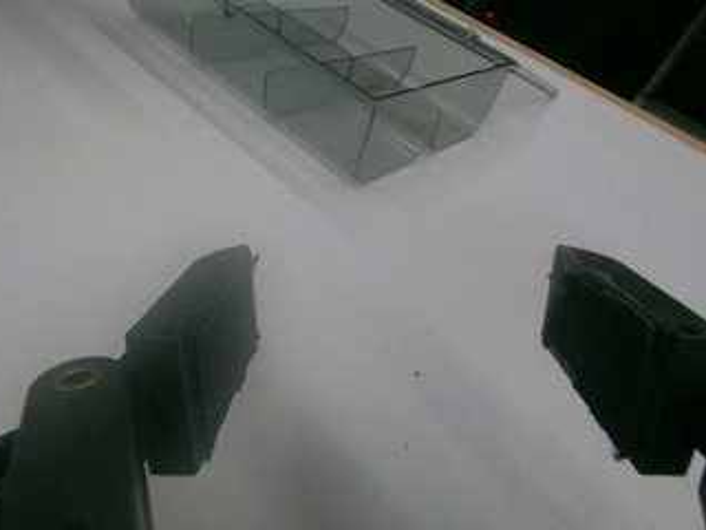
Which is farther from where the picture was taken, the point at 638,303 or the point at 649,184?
the point at 649,184

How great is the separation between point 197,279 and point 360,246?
0.113 metres

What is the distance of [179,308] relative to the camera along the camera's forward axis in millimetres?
74

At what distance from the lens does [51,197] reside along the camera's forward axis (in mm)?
169

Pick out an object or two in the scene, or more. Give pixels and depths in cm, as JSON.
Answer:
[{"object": "white tabletop", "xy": [29, 199], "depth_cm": 16.6}]

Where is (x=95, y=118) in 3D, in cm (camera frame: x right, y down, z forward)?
(-10.9, -6.3, 20.6)

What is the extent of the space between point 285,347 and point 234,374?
2.50 inches

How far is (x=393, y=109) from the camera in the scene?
197 mm

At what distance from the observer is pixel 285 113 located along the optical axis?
0.747 ft

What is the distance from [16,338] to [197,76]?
170mm

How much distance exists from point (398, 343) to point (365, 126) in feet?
0.294

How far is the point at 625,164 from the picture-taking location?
0.314 m

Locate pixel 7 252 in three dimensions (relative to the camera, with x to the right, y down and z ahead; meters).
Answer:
(-0.106, -0.004, 0.149)

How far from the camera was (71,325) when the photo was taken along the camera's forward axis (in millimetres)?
137

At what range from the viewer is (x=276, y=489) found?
120 millimetres

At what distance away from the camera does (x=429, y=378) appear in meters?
0.155

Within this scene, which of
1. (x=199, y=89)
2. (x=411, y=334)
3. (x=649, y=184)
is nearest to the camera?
(x=411, y=334)

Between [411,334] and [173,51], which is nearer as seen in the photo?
[411,334]
